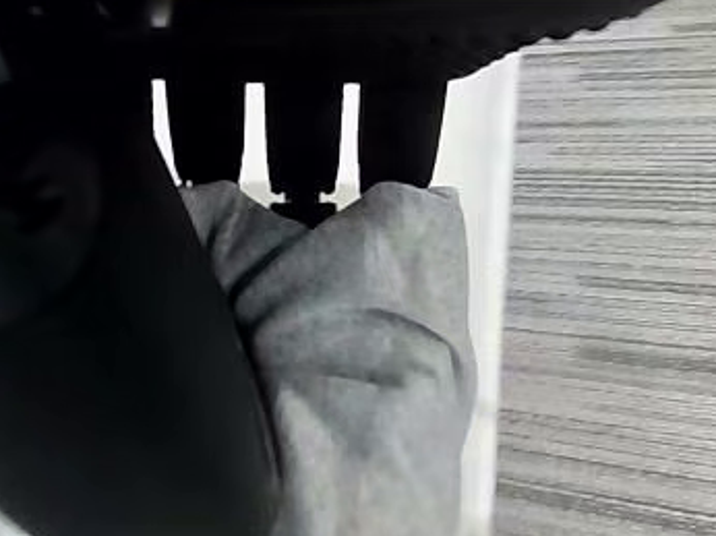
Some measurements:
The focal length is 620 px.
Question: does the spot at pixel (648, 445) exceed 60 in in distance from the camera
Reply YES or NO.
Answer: NO

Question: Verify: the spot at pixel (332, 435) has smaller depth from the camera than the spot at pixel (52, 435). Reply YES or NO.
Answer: NO

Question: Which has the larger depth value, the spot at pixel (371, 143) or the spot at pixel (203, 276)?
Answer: The spot at pixel (371, 143)

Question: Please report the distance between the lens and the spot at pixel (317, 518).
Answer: About 3.6 in

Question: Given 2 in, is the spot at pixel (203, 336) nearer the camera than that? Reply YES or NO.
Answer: NO

